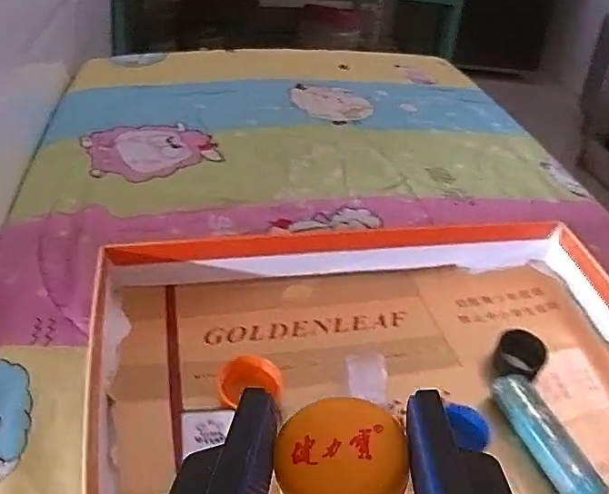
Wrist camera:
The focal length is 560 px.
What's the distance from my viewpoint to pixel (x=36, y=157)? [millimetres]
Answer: The camera is 449 mm from pixel (x=36, y=157).
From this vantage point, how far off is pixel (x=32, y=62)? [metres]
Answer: 0.466 m from the camera.
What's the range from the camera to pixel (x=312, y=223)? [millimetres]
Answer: It's about 390 mm away.
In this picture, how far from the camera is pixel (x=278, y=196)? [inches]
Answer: Roughly 16.4 in.
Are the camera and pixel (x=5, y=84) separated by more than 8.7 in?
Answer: Yes
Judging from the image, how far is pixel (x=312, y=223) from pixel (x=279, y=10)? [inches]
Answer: About 67.0 in.
